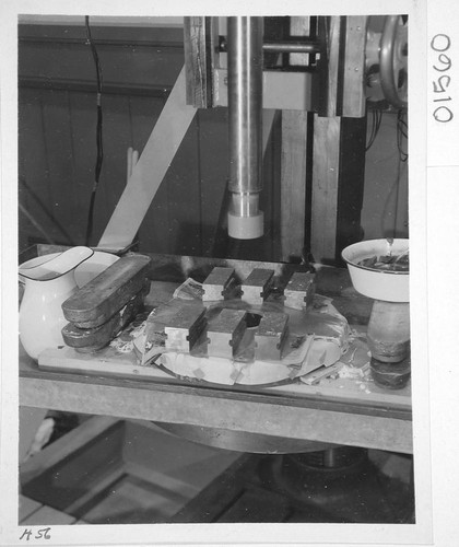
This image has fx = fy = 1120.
In this image, is the wooden block at pixel <107, 292> narrower than 0.046 meters?
A: Yes
B: No
-> B: No
checking depth order, the workbench or the light-colored plate nearer the camera?
A: the workbench
B: the light-colored plate
-> A: the workbench
Along its longest axis, how long is the light-colored plate?
A: 0.07 meters
B: 0.12 meters
C: 0.41 meters
D: 0.22 meters
-> D: 0.22 meters
